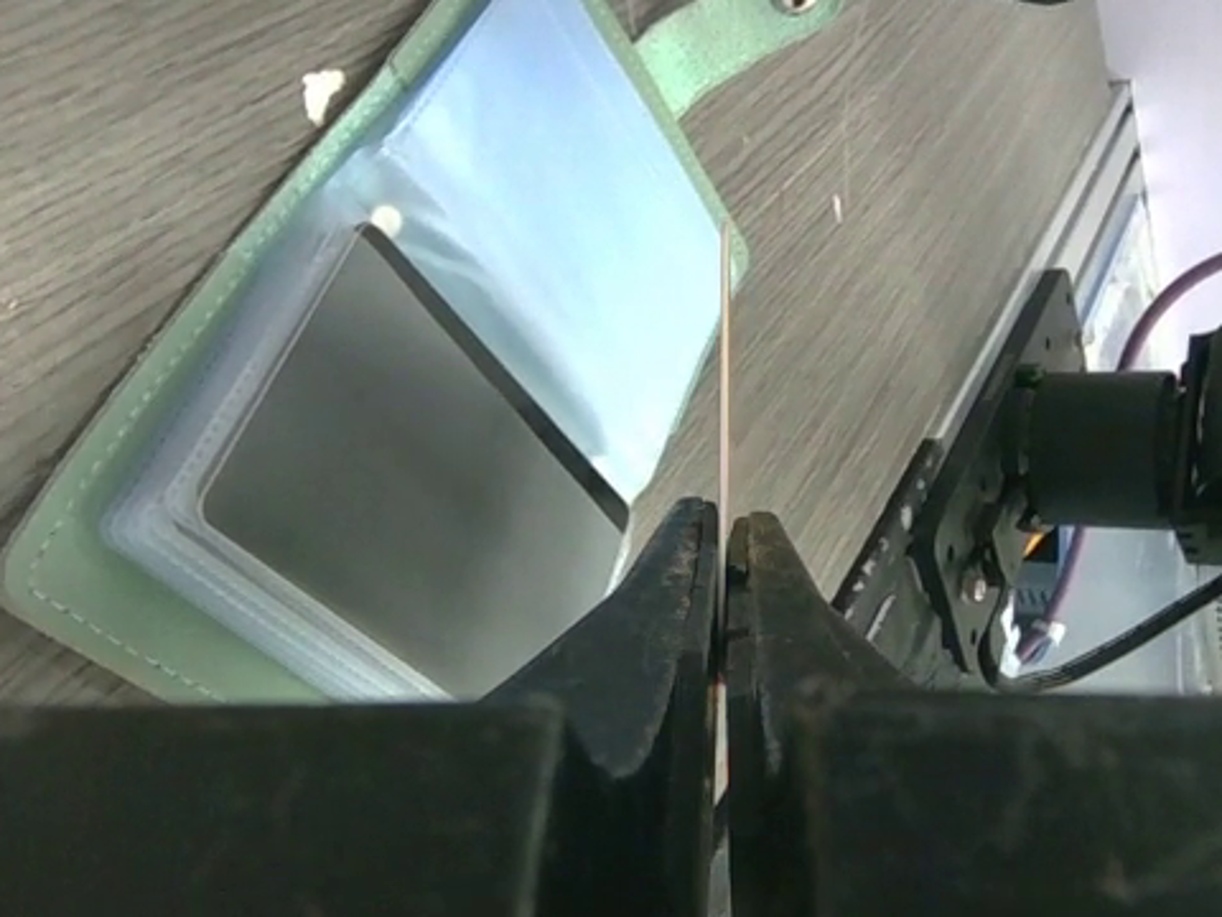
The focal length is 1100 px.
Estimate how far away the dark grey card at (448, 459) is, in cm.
19.1
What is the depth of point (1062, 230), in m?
0.54
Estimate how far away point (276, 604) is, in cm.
16.5
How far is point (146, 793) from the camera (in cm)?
3.2
